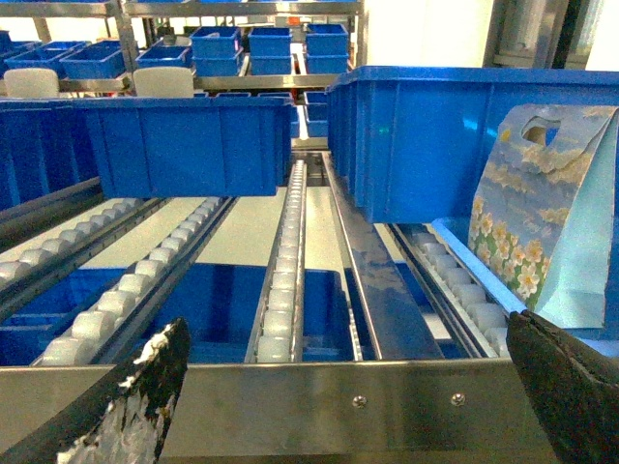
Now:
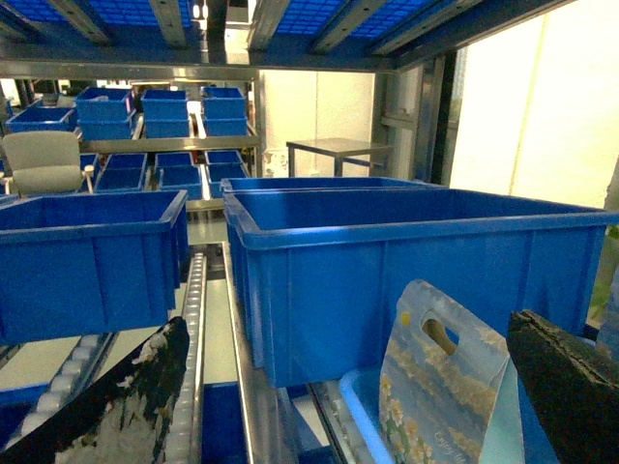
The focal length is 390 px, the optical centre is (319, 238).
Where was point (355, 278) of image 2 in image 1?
[457, 123]
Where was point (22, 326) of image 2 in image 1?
[163, 183]
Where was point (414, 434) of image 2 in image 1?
[502, 234]
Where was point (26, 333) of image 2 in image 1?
[165, 190]
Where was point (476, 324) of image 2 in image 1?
[580, 109]
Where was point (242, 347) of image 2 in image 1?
[343, 204]
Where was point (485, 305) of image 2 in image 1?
hidden
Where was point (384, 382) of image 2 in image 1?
[477, 204]
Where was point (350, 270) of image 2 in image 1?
[453, 113]
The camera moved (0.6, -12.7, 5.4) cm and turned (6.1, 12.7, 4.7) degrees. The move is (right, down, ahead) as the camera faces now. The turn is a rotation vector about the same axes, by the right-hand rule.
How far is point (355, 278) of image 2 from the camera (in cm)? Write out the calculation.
Same point in image 1: (457, 123)
Lens distortion: small
Without the rotation = (457, 123) rotated by (-6.1, -12.7, -4.7) degrees = (356, 165)
Shift in y = 165 − 278 = -113 px
Pixels from centre = 165 − 238 = -73 px
Depth = (focal length × move down − pixels from centre × move ahead) / shift = (390 × (-12.7) − (-73) × 5.4) / (-113) = (-4953 − (-394.2)) / (-113) = -4558.8 / (-113) = 40.3 cm
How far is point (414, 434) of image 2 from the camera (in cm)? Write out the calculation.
Same point in image 1: (502, 234)
Lens distortion: small
Without the rotation = (502, 234) rotated by (-6.1, -12.7, -4.7) degrees = (406, 264)
Shift in y = 264 − 434 = -170 px
Pixels from centre = 264 − 238 = 26 px
Depth = (focal length × move down − pixels from centre × move ahead) / shift = (390 × (-12.7) − 26 × 5.4) / (-170) = (-4953 − 140.4) / (-170) = -5093.4 / (-170) = 30.0 cm
